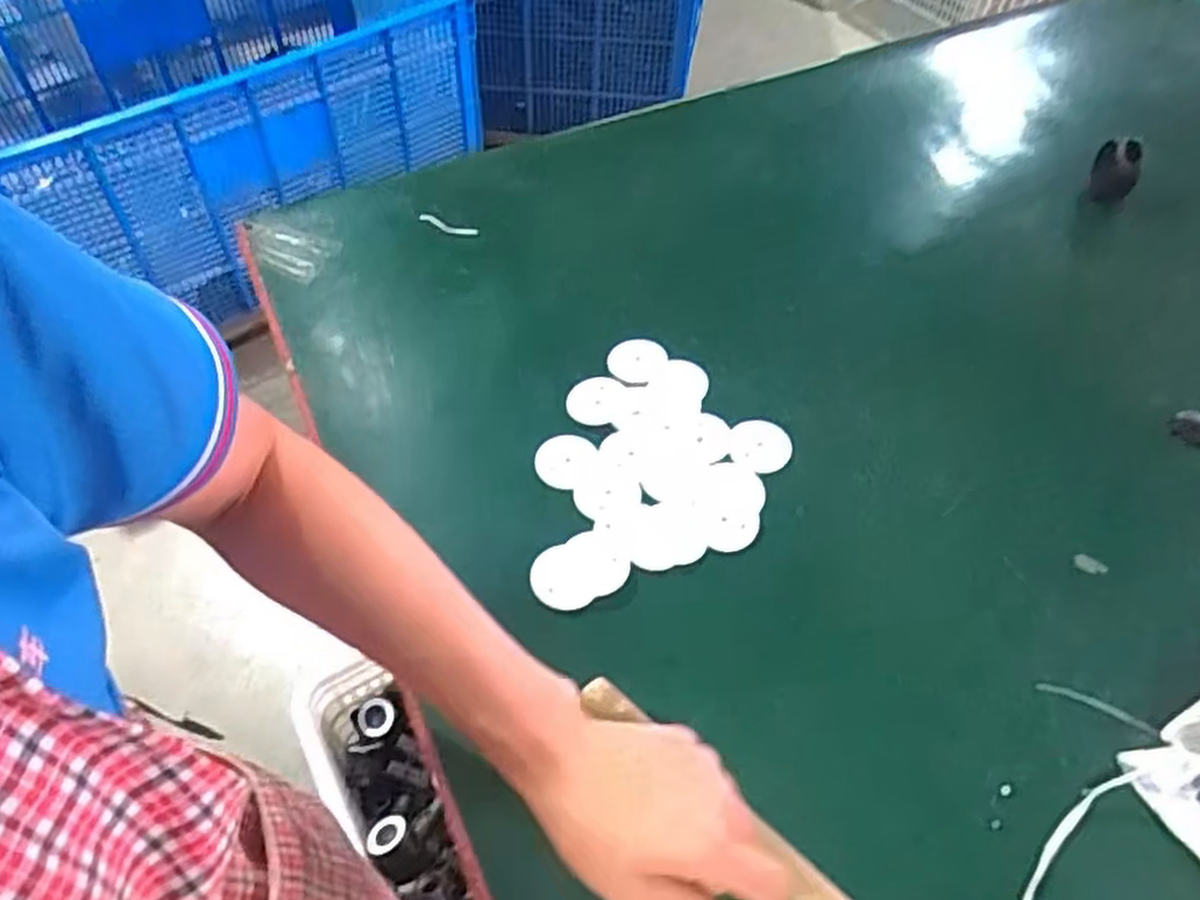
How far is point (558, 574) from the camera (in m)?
0.56
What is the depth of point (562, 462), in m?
0.63
